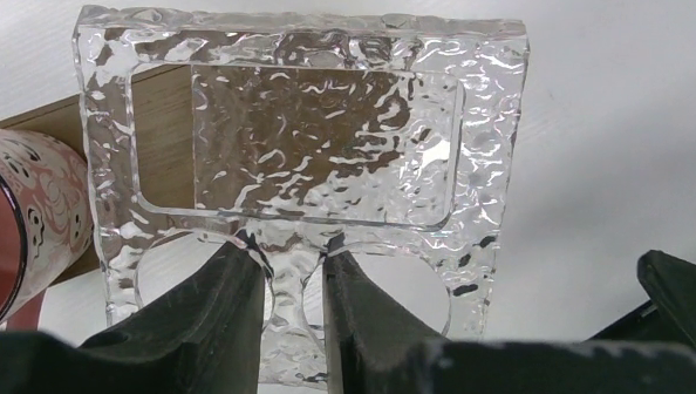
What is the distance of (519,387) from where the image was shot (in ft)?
0.108

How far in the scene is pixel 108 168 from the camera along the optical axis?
12.4cm

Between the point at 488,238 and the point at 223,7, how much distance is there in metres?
0.261

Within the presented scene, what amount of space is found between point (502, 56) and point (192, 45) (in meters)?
0.069

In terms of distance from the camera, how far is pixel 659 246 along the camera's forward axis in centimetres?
41.8

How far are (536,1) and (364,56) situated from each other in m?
0.308

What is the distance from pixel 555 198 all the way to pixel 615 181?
52 millimetres

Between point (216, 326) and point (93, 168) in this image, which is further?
point (93, 168)

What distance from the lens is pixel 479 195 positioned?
0.407 ft

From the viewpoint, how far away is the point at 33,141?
0.236 metres

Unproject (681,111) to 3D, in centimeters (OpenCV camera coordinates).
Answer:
(25.7, -6.6, 40.9)

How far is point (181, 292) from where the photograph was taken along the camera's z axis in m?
0.096

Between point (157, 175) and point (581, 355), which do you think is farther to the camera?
point (157, 175)

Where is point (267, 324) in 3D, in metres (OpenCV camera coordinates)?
(-0.022, 0.034, 0.137)

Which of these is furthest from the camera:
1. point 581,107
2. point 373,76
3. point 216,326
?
point 581,107

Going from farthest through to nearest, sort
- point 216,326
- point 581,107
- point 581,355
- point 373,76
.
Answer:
point 581,107
point 373,76
point 216,326
point 581,355

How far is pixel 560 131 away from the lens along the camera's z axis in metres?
0.386

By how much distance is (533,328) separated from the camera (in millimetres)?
401

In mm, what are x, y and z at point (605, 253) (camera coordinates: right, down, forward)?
(197, 44, 407)

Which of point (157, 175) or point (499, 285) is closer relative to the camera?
point (157, 175)

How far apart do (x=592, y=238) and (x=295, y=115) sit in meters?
0.350

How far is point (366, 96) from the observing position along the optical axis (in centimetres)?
11.7

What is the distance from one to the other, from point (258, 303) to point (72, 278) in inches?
9.72
